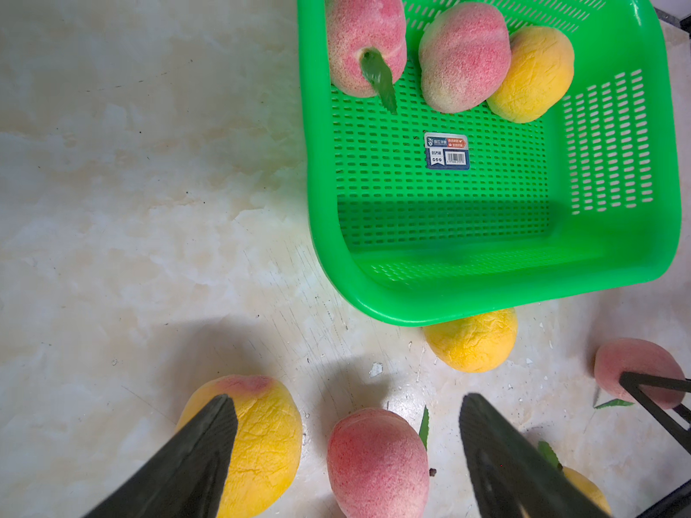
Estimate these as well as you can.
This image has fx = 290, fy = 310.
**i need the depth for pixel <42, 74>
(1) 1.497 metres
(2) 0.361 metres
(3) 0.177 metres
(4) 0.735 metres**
(3)

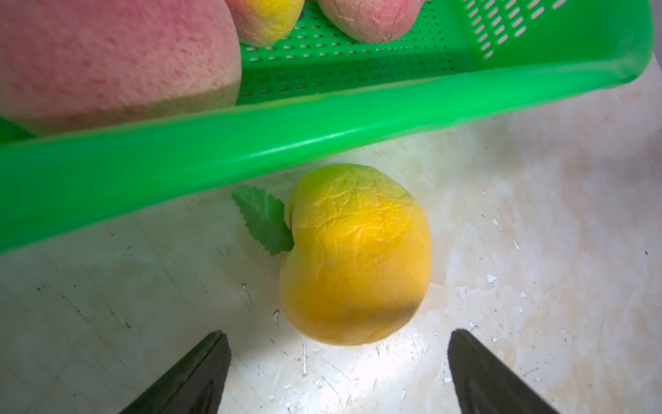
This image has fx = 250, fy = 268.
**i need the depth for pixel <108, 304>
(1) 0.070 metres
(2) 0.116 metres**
(2)

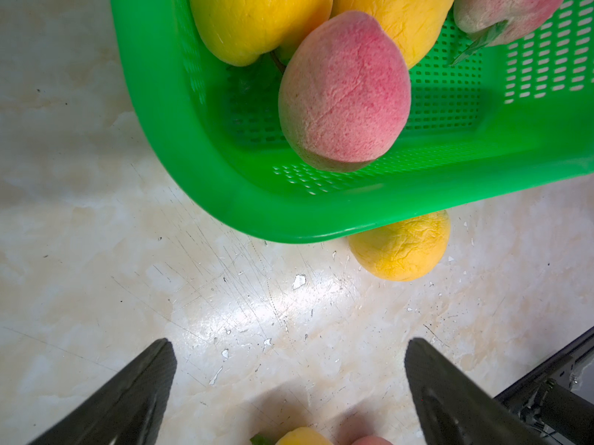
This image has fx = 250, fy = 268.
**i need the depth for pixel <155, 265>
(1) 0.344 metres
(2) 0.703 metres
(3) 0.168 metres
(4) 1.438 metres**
(3)

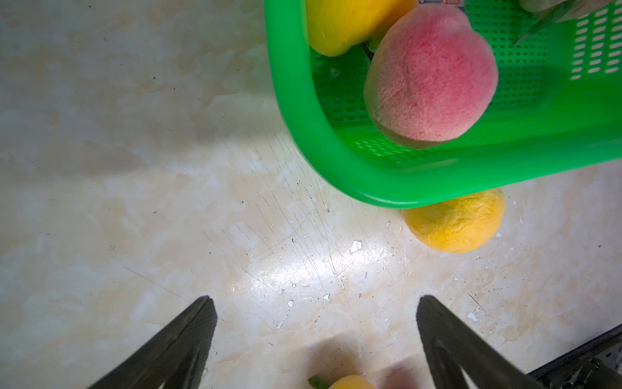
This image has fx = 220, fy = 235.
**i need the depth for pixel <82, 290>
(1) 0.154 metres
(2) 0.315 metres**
(1)

